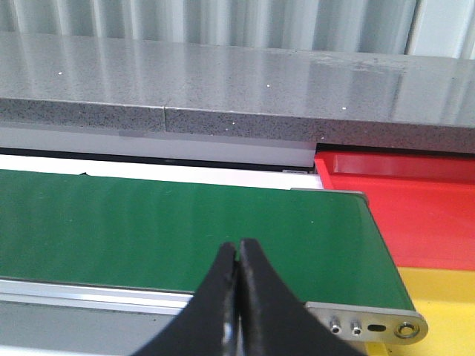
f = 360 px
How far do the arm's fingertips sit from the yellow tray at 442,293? Distance is 299 millimetres.
